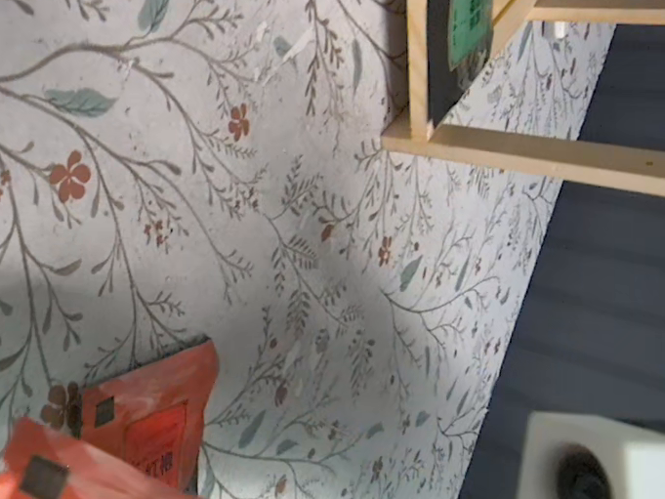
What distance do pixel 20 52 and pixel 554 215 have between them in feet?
2.49

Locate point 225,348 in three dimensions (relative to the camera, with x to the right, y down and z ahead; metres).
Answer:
(-0.048, 0.041, 0.290)

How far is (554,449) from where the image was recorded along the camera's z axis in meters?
0.21

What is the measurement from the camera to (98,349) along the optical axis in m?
0.22

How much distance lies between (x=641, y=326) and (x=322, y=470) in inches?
18.95

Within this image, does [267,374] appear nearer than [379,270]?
Yes

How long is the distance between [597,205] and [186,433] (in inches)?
26.51

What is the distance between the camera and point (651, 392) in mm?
773

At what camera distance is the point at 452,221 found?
1.700 ft

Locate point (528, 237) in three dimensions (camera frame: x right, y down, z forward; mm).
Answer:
(171, -12, 726)

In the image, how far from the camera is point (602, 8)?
461mm

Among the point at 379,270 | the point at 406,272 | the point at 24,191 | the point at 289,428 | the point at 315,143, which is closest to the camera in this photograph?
the point at 24,191

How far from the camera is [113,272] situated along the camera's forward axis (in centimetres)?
21.5

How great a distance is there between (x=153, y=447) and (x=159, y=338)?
0.04m

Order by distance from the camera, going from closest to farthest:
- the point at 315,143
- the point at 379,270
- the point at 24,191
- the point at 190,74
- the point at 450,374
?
the point at 24,191, the point at 190,74, the point at 315,143, the point at 379,270, the point at 450,374

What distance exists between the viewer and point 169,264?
0.792ft

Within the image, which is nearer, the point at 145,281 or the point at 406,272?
the point at 145,281

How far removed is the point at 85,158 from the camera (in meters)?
0.19

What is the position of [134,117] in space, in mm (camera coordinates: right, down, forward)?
(-64, -41, 207)

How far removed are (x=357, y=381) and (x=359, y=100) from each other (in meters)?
0.17

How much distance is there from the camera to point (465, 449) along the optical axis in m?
0.71

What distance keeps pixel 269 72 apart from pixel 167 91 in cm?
6.2

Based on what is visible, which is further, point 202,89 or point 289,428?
point 289,428
